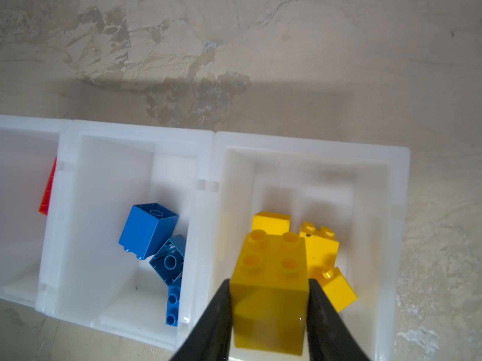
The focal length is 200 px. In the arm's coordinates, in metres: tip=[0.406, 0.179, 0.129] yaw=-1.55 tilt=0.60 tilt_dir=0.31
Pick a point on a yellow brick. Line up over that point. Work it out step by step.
Yellow brick: at (268, 283)
Where the gripper would land: (268, 293)
Error right in the picture ≈ 0.004 m
Error up in the picture ≈ 0.011 m
Picture right, in the arm's axes = (cos(yaw), sin(yaw)) = (cos(-1.55), sin(-1.55)) = (0.021, -1.000)
Picture up, in the arm's axes = (-sin(yaw), cos(yaw)) = (1.000, 0.021)
Move = error right · picture right + error up · picture up = 0.004 · (0.021, -1.000) + 0.011 · (1.000, 0.021) = (0.011, -0.004) m
Target = tip + move = (0.406, 0.179) + (0.011, -0.004) = (0.417, 0.175) m
Length of the move = √(0.011² + (-0.004)²) = 0.012 m
Already lined up (within 0.02 m)? 0.012 < 0.02, so yes
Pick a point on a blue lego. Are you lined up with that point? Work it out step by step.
Blue lego: at (150, 226)
Where the gripper would land: (268, 293)
Error right in the picture ≈ -0.129 m
Error up in the picture ≈ 0.019 m
Picture right, in the arm's axes = (cos(yaw), sin(yaw)) = (cos(-1.55), sin(-1.55)) = (0.021, -1.000)
Picture up, in the arm's axes = (-sin(yaw), cos(yaw)) = (1.000, 0.021)
Move = error right · picture right + error up · picture up = -0.129 · (0.021, -1.000) + 0.019 · (1.000, 0.021) = (0.016, 0.129) m
Target = tip + move = (0.406, 0.179) + (0.016, 0.129) = (0.422, 0.308) m
Length of the move = √(0.016² + 0.129²) = 0.130 m
Lined up (within 0.02 m)? 0.130 ≥ 0.02, so no
